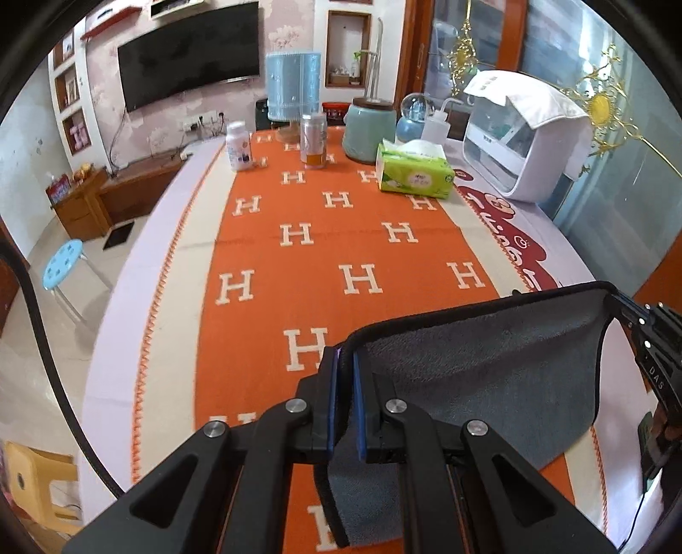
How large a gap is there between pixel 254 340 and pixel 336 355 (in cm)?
17.3

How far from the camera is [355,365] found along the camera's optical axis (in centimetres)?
10.1

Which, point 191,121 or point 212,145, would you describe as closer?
point 212,145

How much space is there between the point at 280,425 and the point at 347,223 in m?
0.345

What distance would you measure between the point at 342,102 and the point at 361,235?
5.114 ft

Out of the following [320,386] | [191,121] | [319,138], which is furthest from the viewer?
[191,121]

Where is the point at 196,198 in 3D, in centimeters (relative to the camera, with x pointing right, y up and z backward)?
(-26.9, 17.1, -42.2)

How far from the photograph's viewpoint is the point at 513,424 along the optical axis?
6.41 inches

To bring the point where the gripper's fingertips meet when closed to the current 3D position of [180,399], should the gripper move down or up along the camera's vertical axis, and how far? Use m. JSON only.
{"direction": "down", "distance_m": 0.074}

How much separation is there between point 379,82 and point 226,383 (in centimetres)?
189.4

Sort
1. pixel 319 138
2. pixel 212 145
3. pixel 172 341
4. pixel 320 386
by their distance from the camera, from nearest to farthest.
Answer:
pixel 320 386 → pixel 172 341 → pixel 319 138 → pixel 212 145

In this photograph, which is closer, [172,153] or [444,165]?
[444,165]

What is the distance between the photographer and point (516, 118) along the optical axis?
1.214 feet

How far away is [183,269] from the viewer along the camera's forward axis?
1.022 feet

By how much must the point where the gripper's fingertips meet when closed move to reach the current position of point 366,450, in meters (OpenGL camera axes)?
(0.008, -0.009, 0.069)

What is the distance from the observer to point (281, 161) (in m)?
0.513

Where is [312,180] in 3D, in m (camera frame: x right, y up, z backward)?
(-0.050, 0.202, -0.460)

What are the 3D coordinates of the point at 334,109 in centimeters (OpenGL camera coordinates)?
(-2.8, 111.9, -136.0)

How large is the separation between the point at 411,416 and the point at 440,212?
0.419 metres

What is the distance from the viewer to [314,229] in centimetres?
36.9

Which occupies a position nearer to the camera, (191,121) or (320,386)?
(320,386)

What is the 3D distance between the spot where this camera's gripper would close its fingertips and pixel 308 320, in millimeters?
148

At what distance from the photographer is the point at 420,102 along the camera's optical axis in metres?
0.532

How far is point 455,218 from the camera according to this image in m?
0.411

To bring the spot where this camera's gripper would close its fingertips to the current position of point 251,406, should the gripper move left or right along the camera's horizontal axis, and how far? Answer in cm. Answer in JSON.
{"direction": "left", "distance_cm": 8.0}

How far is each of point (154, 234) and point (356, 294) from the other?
1.161 feet

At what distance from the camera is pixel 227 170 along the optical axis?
0.490m
